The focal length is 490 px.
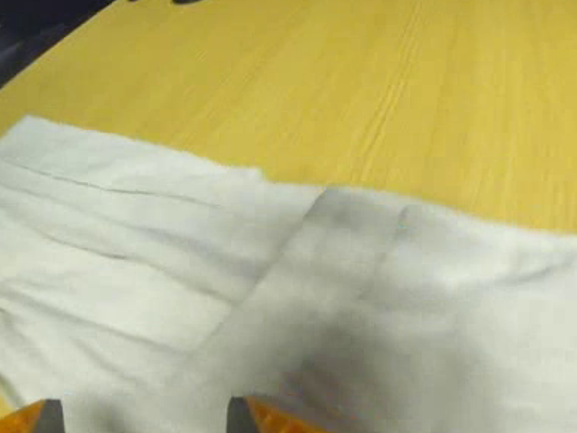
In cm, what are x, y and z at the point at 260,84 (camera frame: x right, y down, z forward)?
(-2.1, -13.2, 41.2)

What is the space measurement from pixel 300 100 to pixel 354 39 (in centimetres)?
12.1

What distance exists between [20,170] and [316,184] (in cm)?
25.4

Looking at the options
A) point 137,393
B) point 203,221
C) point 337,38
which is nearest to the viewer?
point 137,393

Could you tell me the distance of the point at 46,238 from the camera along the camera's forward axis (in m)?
0.305

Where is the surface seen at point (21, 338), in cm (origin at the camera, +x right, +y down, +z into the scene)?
(-15.4, 8.5, 24.4)

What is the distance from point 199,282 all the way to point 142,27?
0.455m

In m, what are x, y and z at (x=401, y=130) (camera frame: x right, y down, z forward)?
(0.086, -0.069, 0.343)

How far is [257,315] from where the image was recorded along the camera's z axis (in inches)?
9.17

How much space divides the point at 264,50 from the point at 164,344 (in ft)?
1.130

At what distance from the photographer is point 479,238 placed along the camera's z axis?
24.5 cm

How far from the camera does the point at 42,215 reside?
321mm

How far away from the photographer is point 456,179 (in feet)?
0.996

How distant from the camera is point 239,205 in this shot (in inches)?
11.91

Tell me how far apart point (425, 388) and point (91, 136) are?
341 millimetres

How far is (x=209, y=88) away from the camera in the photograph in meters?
0.420

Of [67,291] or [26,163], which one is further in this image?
[26,163]

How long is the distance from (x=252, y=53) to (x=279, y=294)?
31.6cm

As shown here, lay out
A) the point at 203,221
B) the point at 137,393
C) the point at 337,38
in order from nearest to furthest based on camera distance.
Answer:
1. the point at 137,393
2. the point at 203,221
3. the point at 337,38

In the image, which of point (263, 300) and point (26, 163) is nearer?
point (263, 300)

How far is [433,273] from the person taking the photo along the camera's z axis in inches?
9.30

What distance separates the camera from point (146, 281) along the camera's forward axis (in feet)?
0.895
